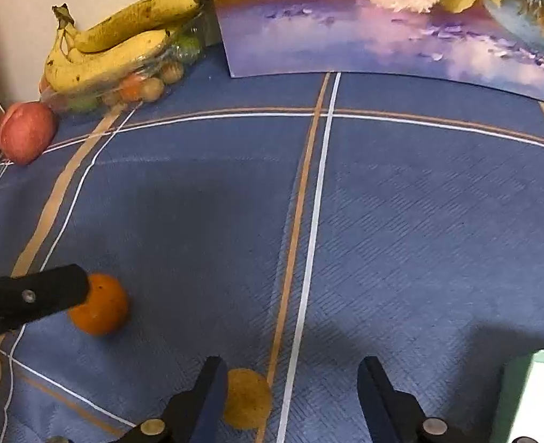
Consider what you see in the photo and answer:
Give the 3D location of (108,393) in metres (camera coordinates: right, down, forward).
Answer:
(-0.092, 0.089, 0.145)

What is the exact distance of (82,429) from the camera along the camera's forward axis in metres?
0.14

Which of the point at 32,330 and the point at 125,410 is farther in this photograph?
the point at 32,330

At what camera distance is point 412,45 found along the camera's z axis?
0.23m

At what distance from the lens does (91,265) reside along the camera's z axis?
19.6 centimetres

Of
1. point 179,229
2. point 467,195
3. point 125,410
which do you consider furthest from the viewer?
point 179,229

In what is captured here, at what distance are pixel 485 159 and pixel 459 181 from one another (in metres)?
0.03

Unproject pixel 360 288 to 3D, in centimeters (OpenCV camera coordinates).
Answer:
(4.2, 3.1, 15.1)

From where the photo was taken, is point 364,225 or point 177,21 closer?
point 364,225

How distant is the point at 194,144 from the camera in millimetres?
240

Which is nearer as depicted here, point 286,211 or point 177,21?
point 286,211

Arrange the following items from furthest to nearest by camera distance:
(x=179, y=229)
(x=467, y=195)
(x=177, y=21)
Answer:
(x=177, y=21) > (x=179, y=229) > (x=467, y=195)

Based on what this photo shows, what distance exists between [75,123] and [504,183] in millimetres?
428

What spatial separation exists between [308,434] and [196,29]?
1.190 feet

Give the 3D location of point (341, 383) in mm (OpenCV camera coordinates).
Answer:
(30, 70, 128)

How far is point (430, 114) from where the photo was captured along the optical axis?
21.3 centimetres

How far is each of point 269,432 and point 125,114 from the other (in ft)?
1.02

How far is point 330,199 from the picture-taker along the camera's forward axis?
0.602ft

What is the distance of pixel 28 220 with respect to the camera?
0.823 ft

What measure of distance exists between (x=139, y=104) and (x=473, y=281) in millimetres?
329

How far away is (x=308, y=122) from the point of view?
0.23 metres

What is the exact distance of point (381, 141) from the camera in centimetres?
20.3

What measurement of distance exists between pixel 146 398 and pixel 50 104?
1.140 feet
